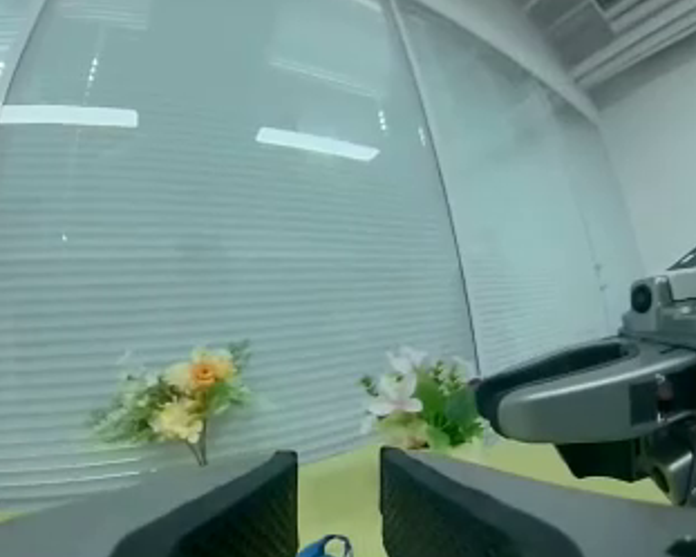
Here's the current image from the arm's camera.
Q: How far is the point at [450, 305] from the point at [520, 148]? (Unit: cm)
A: 88 cm
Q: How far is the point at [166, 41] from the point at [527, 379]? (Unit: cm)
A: 91 cm
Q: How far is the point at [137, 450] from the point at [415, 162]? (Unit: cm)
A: 93 cm
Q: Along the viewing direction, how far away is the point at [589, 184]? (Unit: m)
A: Close to 1.68 m.
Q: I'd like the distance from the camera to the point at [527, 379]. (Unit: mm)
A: I'd estimate 175 mm.
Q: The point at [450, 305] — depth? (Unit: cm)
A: Somewhere near 85 cm.
